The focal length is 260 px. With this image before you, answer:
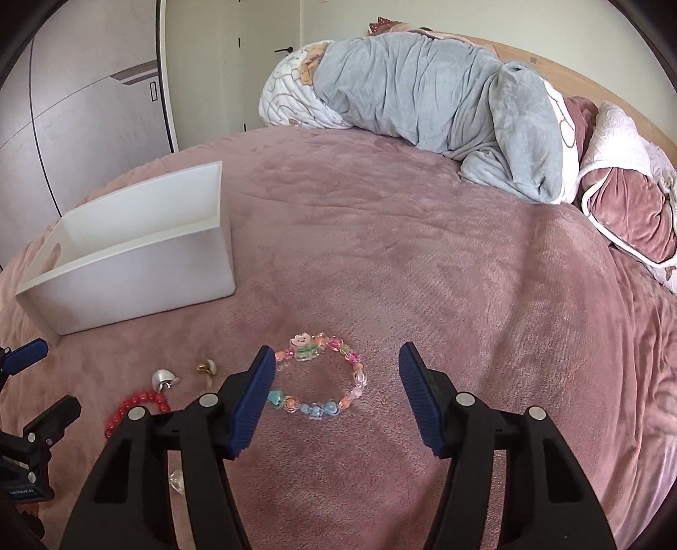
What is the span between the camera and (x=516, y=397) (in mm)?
150

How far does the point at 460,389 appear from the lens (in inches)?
6.67

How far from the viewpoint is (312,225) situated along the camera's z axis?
346 millimetres

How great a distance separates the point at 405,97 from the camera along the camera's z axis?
0.60 metres

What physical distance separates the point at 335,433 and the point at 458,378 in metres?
0.10

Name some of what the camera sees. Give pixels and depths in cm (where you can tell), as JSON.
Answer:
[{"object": "rolled grey blanket", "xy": [423, 88], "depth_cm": 56.1}, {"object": "box", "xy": [127, 250], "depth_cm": 16.7}, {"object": "pastel bead bracelet", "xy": [319, 377]}]

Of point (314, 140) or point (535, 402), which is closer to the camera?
point (535, 402)

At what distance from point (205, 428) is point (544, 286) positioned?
32.2cm

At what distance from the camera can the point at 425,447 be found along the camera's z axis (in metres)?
0.14

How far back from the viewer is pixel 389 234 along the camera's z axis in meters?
0.32

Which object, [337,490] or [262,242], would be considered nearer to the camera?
[337,490]

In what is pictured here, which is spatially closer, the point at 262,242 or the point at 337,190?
the point at 262,242

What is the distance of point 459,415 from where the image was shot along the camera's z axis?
64 mm

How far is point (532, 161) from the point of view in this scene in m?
0.38

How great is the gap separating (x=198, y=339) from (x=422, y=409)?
8.07 inches

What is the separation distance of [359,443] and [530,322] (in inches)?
7.71

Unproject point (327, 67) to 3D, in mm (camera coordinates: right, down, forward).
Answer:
(-35, -691, 631)

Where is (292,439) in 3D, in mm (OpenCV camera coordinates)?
(-30, 102, 143)
